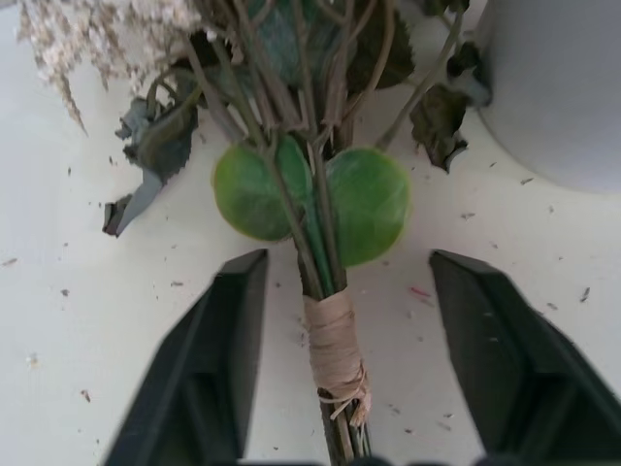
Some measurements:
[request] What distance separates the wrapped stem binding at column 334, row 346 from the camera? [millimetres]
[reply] It's roughly 97 millimetres from the lens.
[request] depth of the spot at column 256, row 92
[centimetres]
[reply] 9.4 centimetres.
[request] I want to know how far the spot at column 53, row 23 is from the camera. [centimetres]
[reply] 10.1 centimetres, roughly.
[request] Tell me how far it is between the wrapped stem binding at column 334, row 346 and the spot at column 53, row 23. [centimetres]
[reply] About 11.4 centimetres apart.
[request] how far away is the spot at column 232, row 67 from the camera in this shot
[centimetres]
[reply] The depth is 9.6 centimetres.
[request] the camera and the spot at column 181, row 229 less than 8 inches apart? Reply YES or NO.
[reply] YES
